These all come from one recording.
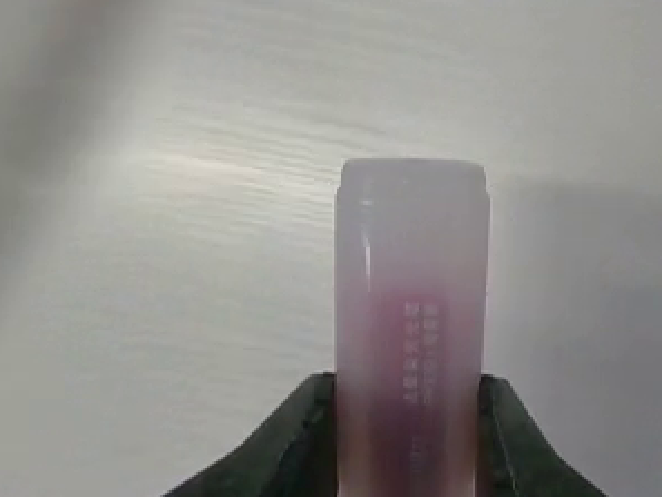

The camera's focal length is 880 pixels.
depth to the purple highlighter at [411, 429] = 5.4 inches
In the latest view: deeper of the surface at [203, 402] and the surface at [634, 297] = the surface at [203, 402]
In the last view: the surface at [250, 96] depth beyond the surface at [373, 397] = 4.5 inches
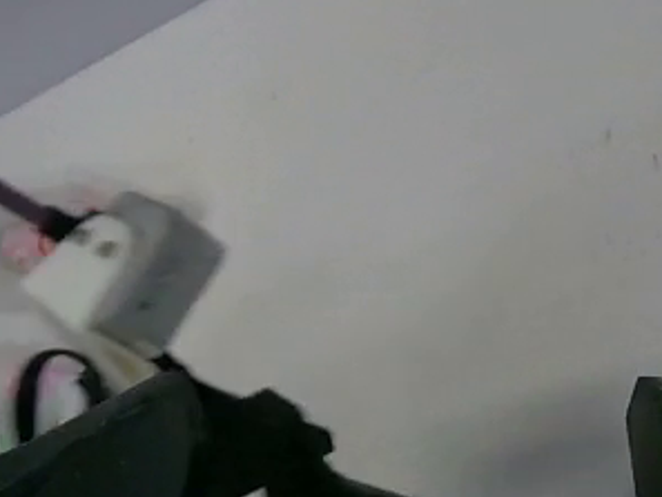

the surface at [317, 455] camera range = 10.4 inches
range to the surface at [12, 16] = 31.4 inches
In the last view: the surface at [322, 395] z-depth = 21.2 inches
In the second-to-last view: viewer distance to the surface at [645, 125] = 8.8 inches
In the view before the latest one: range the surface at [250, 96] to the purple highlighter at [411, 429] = 5.5 inches
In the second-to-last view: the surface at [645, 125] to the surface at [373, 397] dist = 4.9 inches
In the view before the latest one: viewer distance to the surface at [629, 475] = 8.9 inches
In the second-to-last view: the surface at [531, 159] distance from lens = 9.1 inches
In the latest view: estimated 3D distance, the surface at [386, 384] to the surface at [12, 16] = 19.7 inches
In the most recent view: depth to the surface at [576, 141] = 20.1 inches
